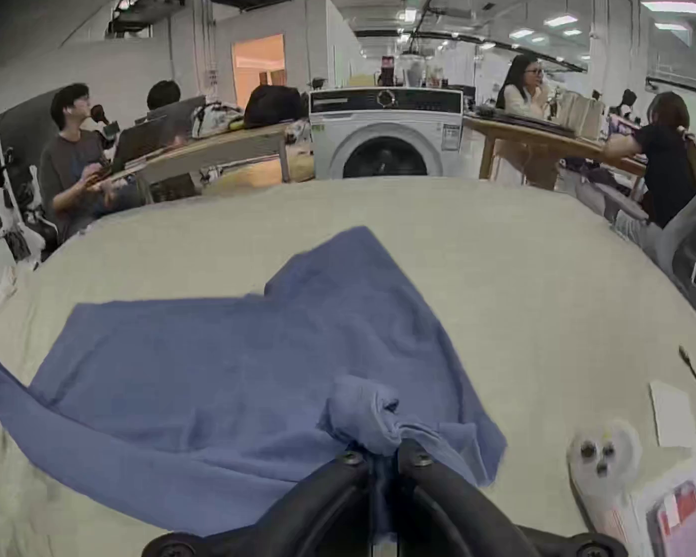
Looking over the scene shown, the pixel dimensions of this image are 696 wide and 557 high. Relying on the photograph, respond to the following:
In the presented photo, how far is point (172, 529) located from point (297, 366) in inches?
7.46

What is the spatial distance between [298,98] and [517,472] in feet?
3.988

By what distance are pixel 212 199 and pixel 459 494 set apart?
95.7 cm

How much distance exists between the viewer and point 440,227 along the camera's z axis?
51.6 centimetres

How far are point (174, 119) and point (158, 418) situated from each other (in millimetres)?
1414

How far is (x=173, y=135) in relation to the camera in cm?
112.3

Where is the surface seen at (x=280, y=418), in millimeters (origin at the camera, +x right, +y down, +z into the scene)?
(-62, 119, 224)

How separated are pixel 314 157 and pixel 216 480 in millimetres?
1151

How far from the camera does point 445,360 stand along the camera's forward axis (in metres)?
0.258

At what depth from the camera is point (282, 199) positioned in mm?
726

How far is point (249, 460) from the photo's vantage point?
18.0cm

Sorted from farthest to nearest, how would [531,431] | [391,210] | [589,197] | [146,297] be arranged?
1. [589,197]
2. [391,210]
3. [146,297]
4. [531,431]

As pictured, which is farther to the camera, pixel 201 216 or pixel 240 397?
pixel 201 216

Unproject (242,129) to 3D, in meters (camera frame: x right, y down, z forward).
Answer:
(-0.441, -0.617, 1.037)

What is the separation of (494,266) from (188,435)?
1.472 ft

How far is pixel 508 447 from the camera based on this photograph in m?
0.182

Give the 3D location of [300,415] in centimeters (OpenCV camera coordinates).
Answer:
(-4.3, 11.7, 22.6)

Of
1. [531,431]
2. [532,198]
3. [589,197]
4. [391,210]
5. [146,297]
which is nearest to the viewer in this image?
[531,431]

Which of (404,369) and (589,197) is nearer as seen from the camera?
(404,369)

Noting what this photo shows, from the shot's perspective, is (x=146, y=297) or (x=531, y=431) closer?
(x=531, y=431)

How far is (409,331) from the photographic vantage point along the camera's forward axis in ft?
0.961

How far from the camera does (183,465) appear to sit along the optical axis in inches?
7.08

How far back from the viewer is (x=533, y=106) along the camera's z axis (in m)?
1.339
